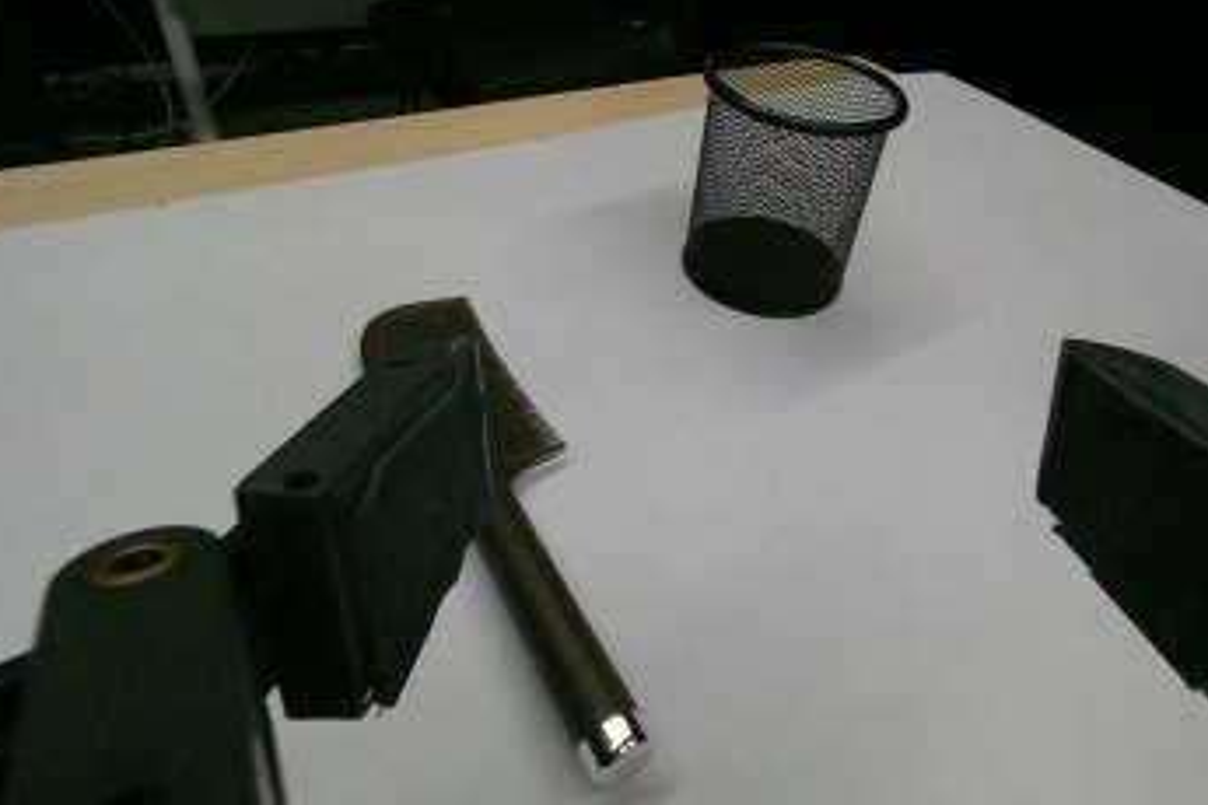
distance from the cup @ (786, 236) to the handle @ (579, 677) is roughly 8.2 inches
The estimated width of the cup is 3.1 inches.
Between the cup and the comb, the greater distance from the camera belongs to the cup.
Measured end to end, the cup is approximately 5.1 inches.
